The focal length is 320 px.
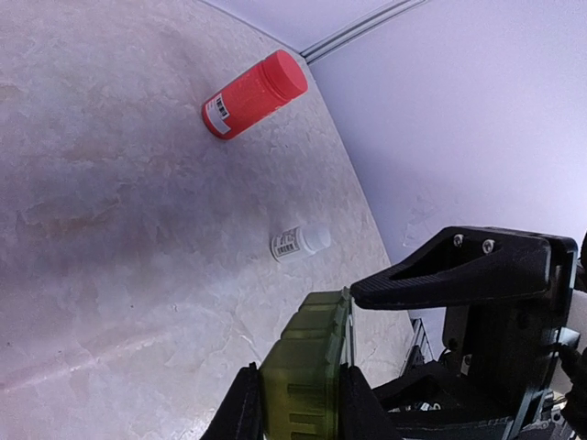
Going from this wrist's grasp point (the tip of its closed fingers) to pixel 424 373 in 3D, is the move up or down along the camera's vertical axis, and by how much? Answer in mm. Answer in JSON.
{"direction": "down", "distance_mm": 30}

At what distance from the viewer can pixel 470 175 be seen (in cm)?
65.2

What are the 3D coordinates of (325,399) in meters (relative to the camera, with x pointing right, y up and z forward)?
(0.008, -0.046, 0.075)

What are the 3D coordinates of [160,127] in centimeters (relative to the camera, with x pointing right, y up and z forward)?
(-12.3, 8.5, 27.3)

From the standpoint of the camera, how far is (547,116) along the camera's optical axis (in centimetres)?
54.1

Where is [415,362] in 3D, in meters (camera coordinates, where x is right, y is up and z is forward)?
(0.255, -0.298, 0.605)

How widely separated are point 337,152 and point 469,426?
0.597 meters

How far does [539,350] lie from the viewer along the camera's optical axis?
0.349ft

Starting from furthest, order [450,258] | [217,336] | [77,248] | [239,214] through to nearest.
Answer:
[239,214] > [217,336] > [77,248] > [450,258]

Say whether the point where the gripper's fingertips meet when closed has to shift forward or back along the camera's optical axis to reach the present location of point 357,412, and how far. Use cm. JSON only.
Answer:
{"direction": "back", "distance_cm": 2.8}

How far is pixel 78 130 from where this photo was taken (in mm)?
198

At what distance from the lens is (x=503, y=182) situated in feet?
2.026

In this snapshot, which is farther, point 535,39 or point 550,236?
point 535,39

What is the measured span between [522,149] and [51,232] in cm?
79.7

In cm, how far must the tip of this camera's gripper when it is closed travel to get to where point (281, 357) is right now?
1.7

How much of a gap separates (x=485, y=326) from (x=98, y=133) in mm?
286

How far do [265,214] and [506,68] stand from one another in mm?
648

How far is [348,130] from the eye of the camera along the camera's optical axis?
0.774 metres

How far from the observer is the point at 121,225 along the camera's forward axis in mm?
211

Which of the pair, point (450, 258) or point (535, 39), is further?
point (535, 39)

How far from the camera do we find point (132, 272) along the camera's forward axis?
20.6 centimetres

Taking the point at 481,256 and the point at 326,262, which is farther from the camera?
the point at 326,262

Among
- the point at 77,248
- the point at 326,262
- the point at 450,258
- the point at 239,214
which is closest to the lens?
the point at 450,258

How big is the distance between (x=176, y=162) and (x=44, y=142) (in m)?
0.123

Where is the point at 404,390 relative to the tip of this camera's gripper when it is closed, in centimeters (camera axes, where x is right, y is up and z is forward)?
(5.5, -3.6, 5.0)

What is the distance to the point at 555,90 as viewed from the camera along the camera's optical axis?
0.519m

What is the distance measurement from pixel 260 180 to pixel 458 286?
11.99 inches
